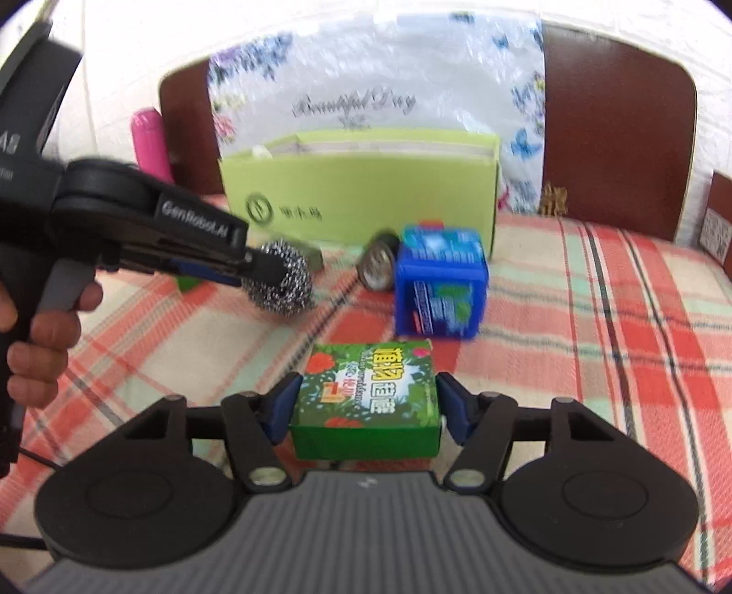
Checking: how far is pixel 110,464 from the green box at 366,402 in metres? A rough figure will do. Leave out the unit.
0.08
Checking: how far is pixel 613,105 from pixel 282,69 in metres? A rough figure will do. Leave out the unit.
0.43
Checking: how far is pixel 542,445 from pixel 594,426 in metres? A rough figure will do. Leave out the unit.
0.07
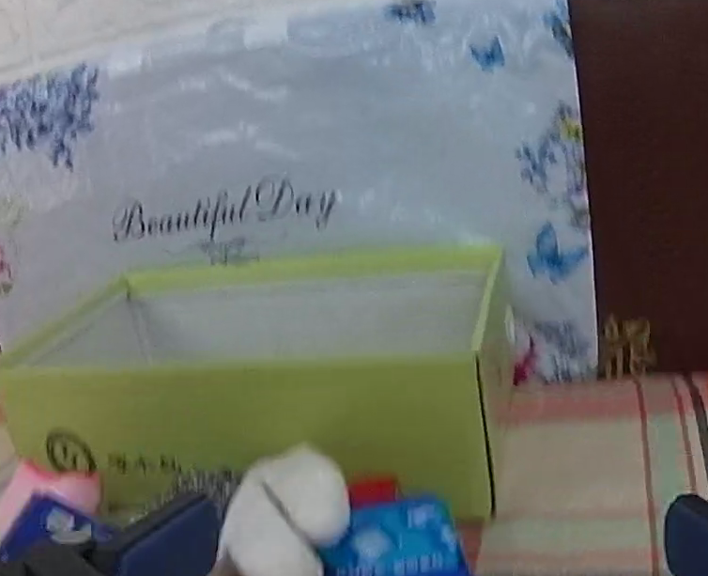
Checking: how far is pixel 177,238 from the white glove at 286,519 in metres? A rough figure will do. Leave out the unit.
0.29
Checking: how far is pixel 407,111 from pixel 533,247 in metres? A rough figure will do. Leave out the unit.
0.11
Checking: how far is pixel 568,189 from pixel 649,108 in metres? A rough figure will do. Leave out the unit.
0.07
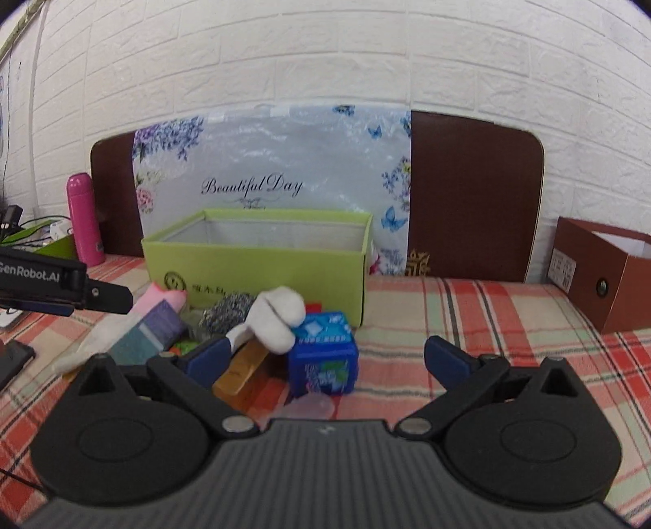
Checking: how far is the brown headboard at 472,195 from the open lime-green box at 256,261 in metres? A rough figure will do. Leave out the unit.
0.31
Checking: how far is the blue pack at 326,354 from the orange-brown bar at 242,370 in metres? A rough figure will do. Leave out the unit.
0.07
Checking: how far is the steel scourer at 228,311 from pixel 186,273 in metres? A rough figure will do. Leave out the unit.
0.11
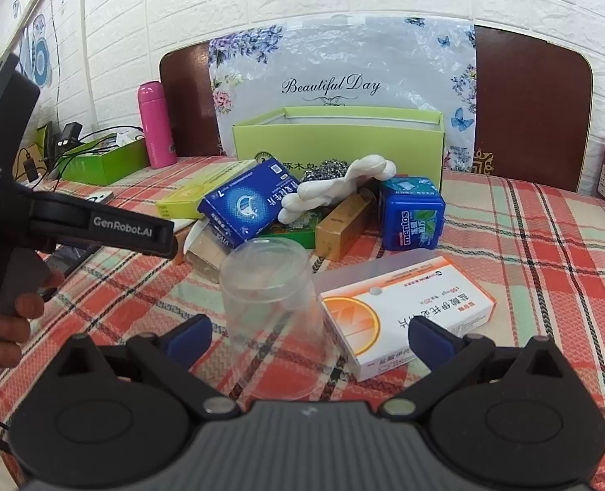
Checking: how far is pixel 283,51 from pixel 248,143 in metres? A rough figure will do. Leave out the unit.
0.21
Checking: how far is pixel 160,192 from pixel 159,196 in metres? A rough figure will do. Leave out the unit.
0.02
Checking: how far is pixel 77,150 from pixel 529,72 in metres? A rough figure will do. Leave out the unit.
1.03
